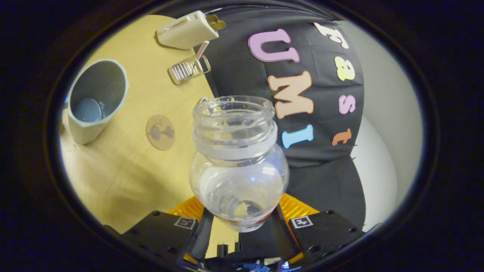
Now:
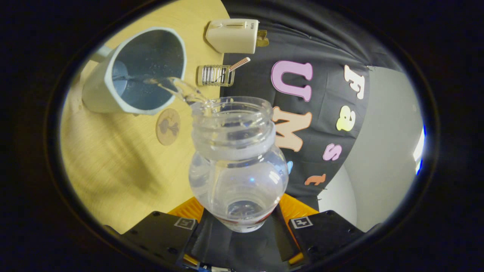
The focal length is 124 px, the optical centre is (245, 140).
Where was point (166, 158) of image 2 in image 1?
[173, 160]
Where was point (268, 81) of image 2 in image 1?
[251, 55]
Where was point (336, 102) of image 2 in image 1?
[327, 55]
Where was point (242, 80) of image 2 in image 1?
[226, 64]
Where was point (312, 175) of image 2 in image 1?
[337, 133]
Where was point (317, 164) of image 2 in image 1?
[336, 120]
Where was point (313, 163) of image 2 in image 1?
[333, 120]
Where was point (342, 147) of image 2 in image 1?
[354, 96]
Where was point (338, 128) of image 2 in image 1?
[342, 79]
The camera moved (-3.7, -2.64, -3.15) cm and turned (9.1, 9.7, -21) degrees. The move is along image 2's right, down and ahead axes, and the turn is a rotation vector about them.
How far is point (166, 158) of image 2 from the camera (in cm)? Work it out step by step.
Same point in image 1: (173, 160)
Lens distortion: too large to triangulate
Depth by eye ≈ 24.1 cm
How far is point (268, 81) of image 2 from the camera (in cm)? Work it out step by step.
Same point in image 1: (251, 55)
Lens distortion: too large to triangulate
Depth by eye ≈ 73.9 cm
